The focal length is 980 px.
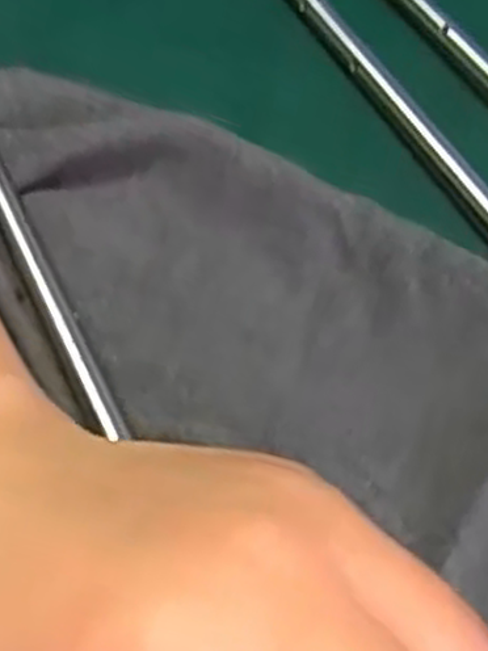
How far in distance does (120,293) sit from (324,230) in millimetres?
51

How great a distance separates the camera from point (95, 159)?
257 millimetres

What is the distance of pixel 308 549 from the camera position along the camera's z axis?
0.139 m

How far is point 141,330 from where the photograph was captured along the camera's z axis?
23.4 centimetres

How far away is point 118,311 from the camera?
238 mm

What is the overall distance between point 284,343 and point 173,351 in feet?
0.084

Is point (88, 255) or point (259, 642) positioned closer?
point (259, 642)

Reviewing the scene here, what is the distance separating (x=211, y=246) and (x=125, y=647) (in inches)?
5.13

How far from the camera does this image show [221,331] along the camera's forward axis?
231mm

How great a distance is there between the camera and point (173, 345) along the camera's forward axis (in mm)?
231

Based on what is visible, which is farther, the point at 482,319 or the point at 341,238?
the point at 341,238

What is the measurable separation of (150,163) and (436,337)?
3.41 inches

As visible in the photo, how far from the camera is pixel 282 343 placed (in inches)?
9.02

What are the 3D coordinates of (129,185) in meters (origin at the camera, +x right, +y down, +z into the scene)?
(-0.028, -0.034, 0.253)

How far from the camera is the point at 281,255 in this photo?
235 millimetres

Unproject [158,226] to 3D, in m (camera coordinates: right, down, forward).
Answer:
(-0.021, -0.024, 0.247)

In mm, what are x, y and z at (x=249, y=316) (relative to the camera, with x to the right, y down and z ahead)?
(2, -2, 232)

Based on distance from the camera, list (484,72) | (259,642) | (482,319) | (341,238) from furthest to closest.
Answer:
(484,72) → (341,238) → (482,319) → (259,642)

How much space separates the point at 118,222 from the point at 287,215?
0.044m

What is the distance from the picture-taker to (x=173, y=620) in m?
0.125

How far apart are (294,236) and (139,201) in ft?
0.140

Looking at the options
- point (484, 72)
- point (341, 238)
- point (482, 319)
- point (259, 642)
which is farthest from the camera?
point (484, 72)

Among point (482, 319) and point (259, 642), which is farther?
point (482, 319)
